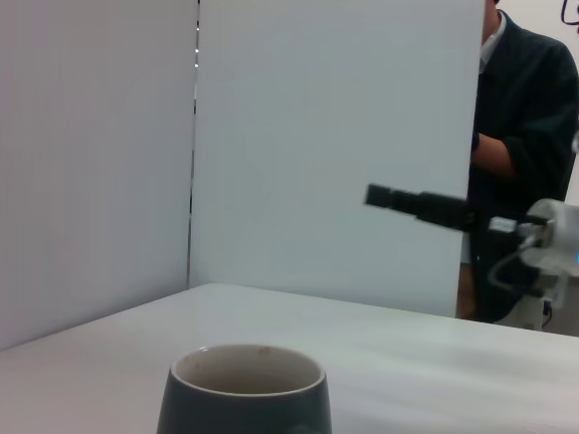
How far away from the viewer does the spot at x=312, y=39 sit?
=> Maybe 0.872 m.
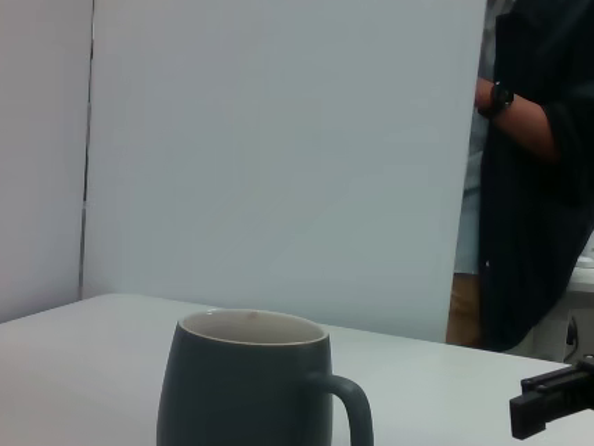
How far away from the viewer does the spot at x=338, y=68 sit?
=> Maybe 0.856 m.
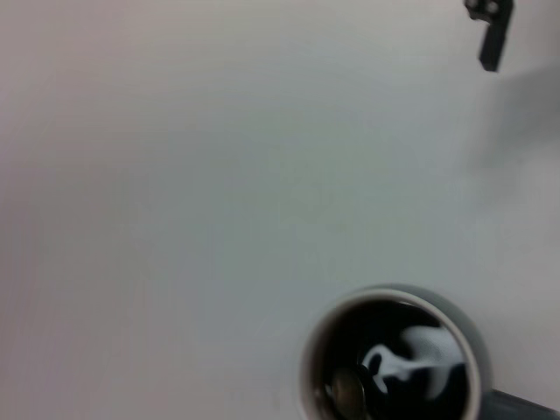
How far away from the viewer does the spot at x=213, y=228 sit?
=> Maybe 0.371 m.
